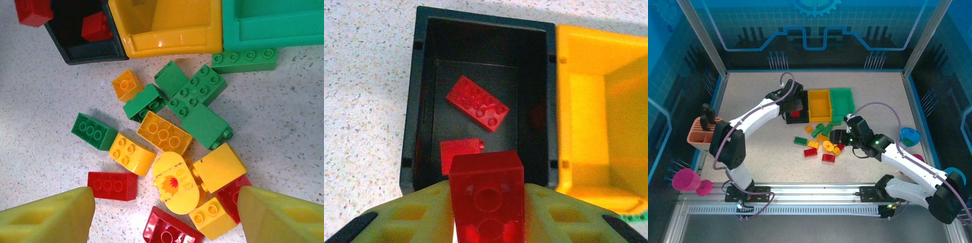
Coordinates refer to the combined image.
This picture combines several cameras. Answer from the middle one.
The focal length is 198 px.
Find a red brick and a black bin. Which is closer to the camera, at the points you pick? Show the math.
Red brick: pixel (486, 177), depth ≈ 8.0 cm
Black bin: pixel (411, 127), depth ≈ 14.5 cm
Compare the depths: 8.0 < 14.5
Answer: red brick
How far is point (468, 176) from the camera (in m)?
0.079
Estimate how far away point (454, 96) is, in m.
0.209
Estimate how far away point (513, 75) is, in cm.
24.3
